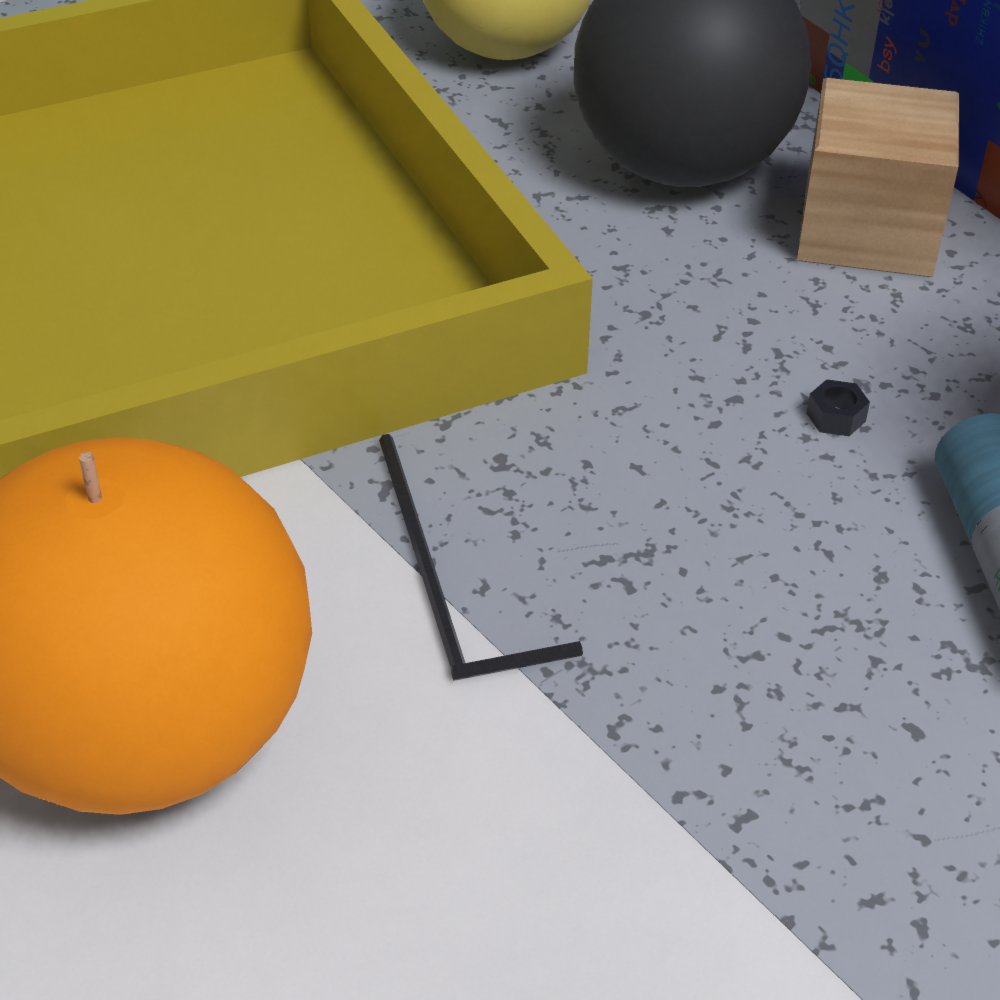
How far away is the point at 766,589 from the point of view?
38.6 cm

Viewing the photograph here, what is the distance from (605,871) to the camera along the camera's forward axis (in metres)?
0.333

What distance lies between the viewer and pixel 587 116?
482mm

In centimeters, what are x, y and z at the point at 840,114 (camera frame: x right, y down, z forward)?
(9.1, -10.4, 46.1)

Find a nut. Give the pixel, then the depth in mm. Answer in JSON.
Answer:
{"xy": [837, 399], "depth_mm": 429}

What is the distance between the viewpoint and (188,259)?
468mm

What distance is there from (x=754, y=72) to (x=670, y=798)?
0.685 feet

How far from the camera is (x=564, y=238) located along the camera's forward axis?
482mm

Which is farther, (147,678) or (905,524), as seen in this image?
(905,524)

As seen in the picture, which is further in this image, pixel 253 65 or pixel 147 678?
pixel 253 65

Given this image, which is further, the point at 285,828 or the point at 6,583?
the point at 285,828

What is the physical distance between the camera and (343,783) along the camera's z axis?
0.347 m

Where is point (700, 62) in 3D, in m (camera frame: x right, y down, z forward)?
(0.053, -0.115, 0.452)

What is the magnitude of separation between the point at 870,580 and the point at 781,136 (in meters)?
0.149

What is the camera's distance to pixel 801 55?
46.7cm

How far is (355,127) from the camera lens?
20.35 inches

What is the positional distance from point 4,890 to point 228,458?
0.388ft
